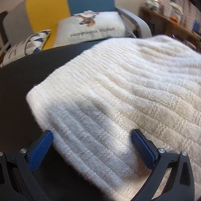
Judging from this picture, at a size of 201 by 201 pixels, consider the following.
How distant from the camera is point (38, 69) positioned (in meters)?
0.181

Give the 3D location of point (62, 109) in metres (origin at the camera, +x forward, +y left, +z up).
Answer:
(0.121, 0.050, -0.012)

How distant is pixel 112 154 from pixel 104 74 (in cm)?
11.1

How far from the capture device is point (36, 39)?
0.473m

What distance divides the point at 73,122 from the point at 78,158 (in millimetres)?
46

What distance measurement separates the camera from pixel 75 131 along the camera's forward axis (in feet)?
0.352

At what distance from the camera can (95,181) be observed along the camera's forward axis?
3.16 inches

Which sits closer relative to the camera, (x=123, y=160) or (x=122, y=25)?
(x=123, y=160)

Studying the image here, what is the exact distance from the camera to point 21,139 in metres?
0.112

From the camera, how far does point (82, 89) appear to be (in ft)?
0.438

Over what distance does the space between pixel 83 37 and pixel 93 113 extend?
1.809 ft

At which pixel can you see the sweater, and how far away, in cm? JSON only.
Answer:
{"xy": [124, 93], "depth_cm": 12.5}

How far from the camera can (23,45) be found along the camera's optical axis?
1.455 ft

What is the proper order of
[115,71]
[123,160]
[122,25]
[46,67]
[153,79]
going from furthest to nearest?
[122,25] → [46,67] → [115,71] → [153,79] → [123,160]

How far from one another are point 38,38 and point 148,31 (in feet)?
2.369

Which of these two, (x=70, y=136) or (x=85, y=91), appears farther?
(x=85, y=91)

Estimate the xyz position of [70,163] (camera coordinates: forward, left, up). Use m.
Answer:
(0.094, 0.035, -0.077)

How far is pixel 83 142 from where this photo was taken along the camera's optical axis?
0.333ft
